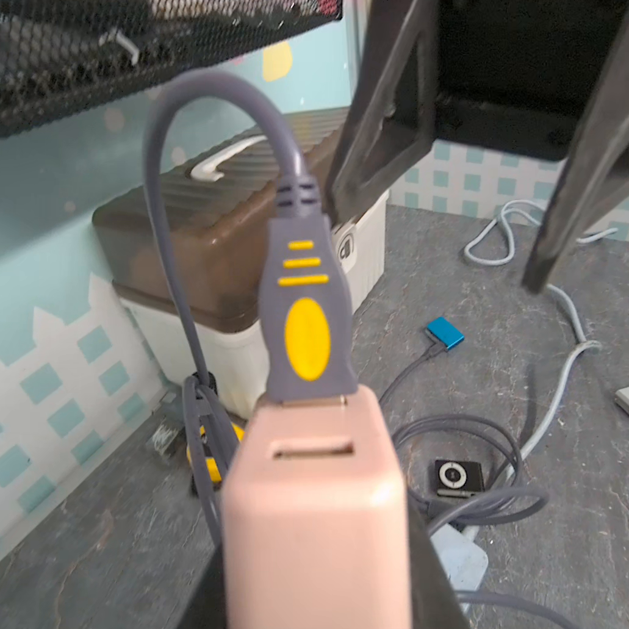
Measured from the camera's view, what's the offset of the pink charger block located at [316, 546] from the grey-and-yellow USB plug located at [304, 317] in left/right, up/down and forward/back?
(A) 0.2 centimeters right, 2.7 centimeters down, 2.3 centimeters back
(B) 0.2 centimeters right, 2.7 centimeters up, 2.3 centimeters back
A
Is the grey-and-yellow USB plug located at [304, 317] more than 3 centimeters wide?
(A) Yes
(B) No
B
